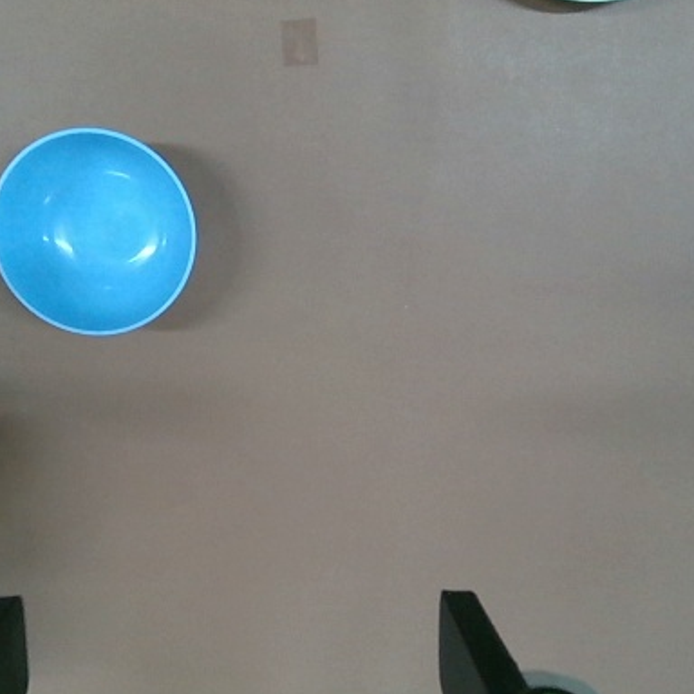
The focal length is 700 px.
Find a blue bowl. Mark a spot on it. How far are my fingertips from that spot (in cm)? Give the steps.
Where the fingertips would meet: at (236, 606), depth ≈ 16.4 cm
Blue bowl: at (91, 217), depth ≈ 49.4 cm
Ahead = object depth − fingertip depth = 49.4 − 16.4 = 33.0 cm
Right of the fingertips ≈ -12.3 cm
Down from the fingertips ≈ -15.0 cm
Straight-line distance = √(ahead² + right² + down²) = √(33.0² + (-12.3)² + (-15.0)²) = 38.3 cm
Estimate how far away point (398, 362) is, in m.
0.54
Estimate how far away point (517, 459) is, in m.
0.56
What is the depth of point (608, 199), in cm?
50.6
